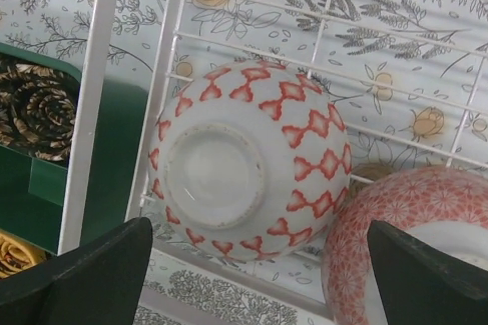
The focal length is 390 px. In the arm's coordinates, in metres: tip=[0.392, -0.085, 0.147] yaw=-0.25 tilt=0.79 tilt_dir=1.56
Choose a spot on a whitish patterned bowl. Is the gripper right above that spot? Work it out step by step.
Whitish patterned bowl: pixel (249, 170)
Going straight down, the gripper lands at: (277, 212)
Error right in the image ≈ -0.013 m
Error up in the image ≈ 0.019 m
Image right, in the arm's axes = (cos(yaw), sin(yaw)) = (cos(-0.25), sin(-0.25)) = (0.969, -0.247)
Image up, in the arm's axes = (-sin(yaw), cos(yaw)) = (0.247, 0.969)
Move = error right × image right + error up × image up = -0.013 × (0.969, -0.247) + 0.019 × (0.247, 0.969) = (-0.008, 0.022) m
New position = tip + move = (0.392, -0.085) + (-0.008, 0.022) = (0.384, -0.063) m
Distance to move = √((-0.008)² + 0.022²) = 0.023 m
Lined up (within 0.02 m)? 0.023 ≥ 0.02, so no
